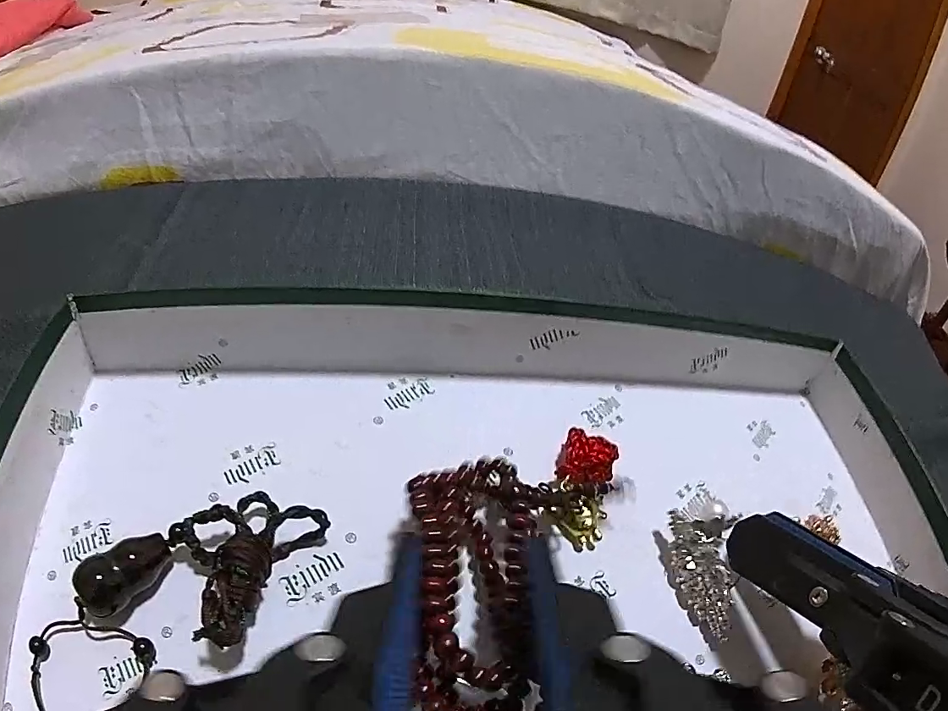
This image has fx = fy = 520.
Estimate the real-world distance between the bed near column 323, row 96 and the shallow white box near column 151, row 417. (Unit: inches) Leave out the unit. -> 11.0
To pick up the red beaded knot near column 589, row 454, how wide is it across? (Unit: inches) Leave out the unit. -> 0.7
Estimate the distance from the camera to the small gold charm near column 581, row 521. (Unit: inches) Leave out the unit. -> 6.1
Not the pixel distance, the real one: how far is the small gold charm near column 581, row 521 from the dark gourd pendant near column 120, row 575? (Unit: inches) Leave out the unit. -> 5.2
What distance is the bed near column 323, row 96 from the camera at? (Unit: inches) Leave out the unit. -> 12.2
